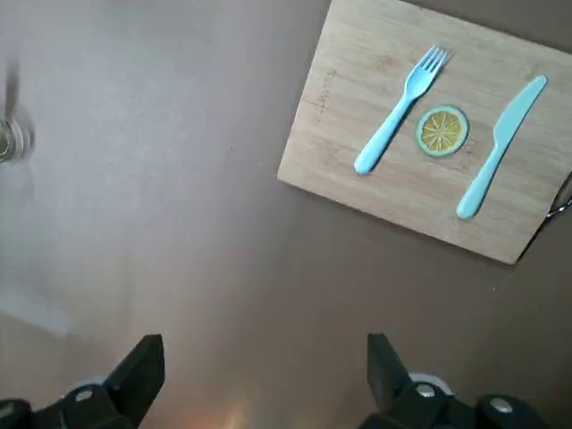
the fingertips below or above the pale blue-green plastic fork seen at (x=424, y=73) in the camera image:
Below.
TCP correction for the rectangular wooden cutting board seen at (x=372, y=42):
Right: 106 millimetres, up: 226 millimetres.
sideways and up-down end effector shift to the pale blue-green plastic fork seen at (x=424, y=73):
Right: 165 millimetres, up: 189 millimetres.
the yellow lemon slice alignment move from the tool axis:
Right: 194 millimetres, up: 132 millimetres.
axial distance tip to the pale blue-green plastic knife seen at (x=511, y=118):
259 millimetres.
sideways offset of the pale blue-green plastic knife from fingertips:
Right: 266 millimetres.
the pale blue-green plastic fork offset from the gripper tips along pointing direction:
265 millimetres.
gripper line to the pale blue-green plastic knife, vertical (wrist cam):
Up: 138 millimetres.
